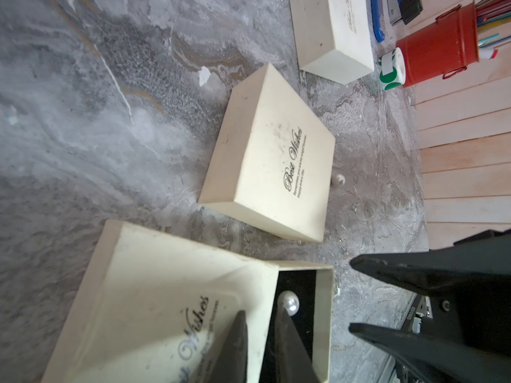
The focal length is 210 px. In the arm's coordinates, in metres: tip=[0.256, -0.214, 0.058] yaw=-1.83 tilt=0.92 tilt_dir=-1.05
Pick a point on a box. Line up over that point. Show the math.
Box: pixel (266, 185)
Going straight down, the gripper lands at: (253, 313)
Error right in the picture ≈ 0.008 m
Error up in the picture ≈ 0.057 m
Picture right, in the arm's axes = (cos(yaw), sin(yaw)) = (cos(-1.83), sin(-1.83)) = (-0.256, -0.967)
Picture up, in the arm's axes = (-sin(yaw), cos(yaw)) = (0.967, -0.256)
Move = error right · picture right + error up · picture up = 0.008 · (-0.256, -0.967) + 0.057 · (0.967, -0.256) = (0.053, -0.022) m
New position = tip + move = (0.256, -0.214) + (0.053, -0.022) = (0.309, -0.236) m
Distance to move = √(0.053² + (-0.022)²) = 0.057 m
Lined up to begin with (within 0.02 m)? 0.057 ≥ 0.02, so no
